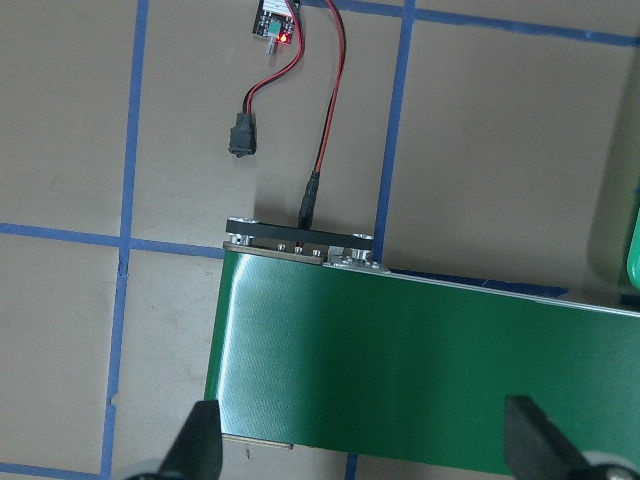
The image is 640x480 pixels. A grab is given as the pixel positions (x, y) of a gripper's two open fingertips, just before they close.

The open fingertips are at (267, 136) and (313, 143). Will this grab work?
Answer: No

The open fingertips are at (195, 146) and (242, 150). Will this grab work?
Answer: No

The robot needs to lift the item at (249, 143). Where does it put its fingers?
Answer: [[220, 133], [266, 135]]

